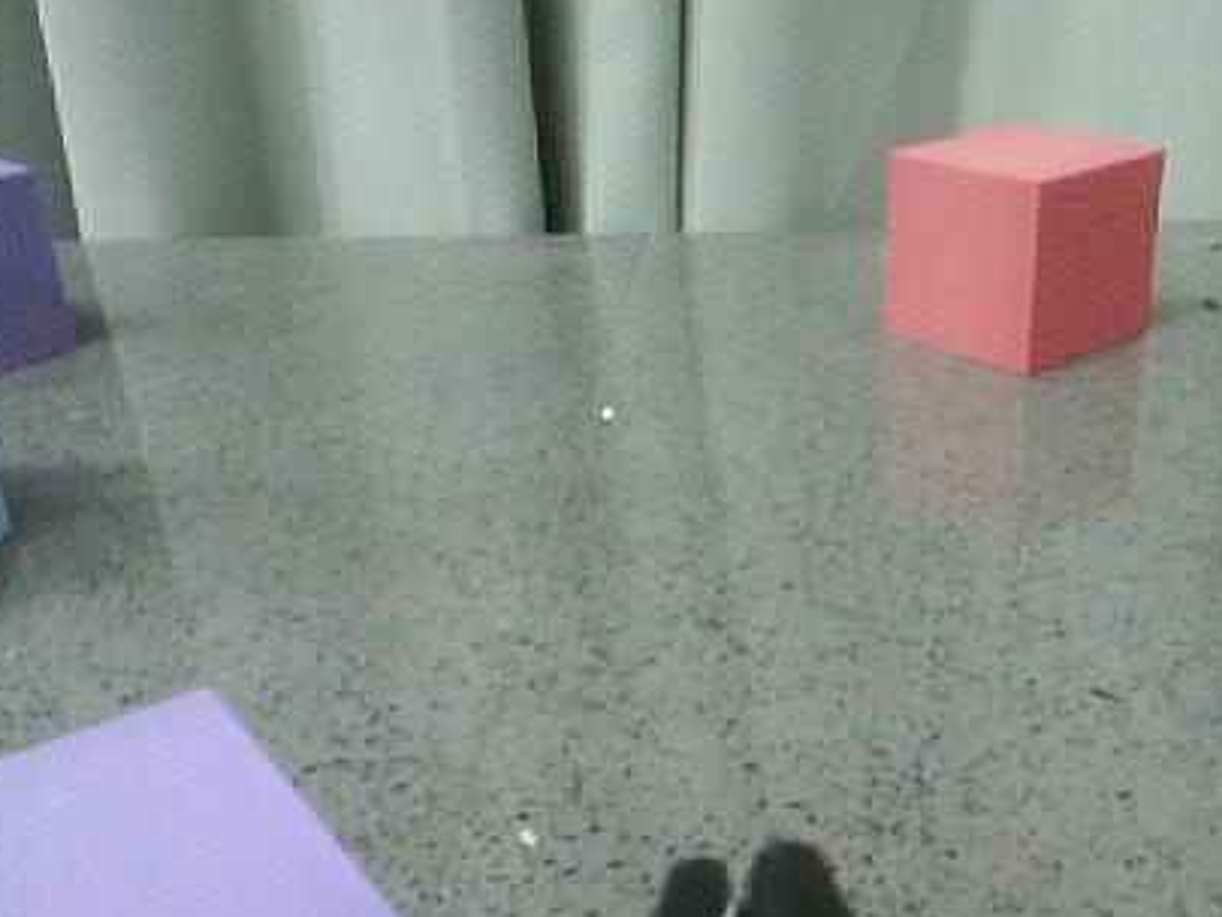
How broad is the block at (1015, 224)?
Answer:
approx. 3.3 inches
